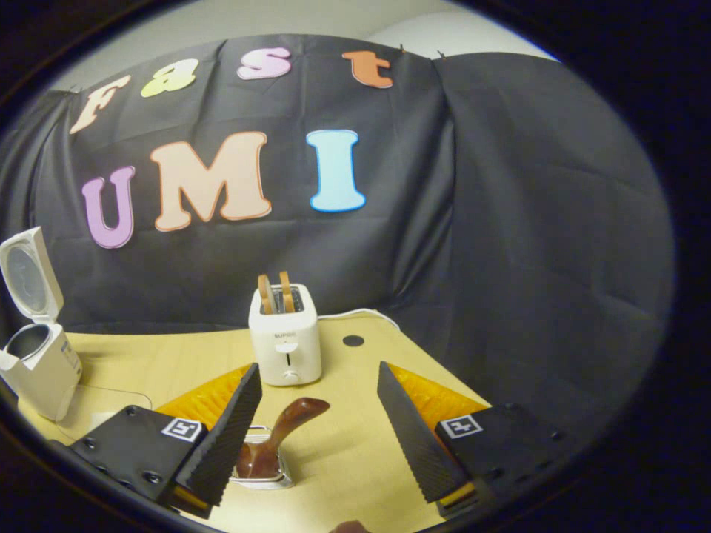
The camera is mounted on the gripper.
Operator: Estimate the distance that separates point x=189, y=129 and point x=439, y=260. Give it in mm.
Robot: 1006 mm.
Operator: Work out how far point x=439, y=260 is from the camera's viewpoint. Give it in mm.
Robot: 844 mm.
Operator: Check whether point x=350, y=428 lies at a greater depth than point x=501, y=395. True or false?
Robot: False.
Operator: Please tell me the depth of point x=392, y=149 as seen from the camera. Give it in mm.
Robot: 730 mm.
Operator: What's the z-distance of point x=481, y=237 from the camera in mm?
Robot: 738 mm.
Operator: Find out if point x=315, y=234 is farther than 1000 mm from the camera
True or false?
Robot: False.
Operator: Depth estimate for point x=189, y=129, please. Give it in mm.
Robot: 508 mm.
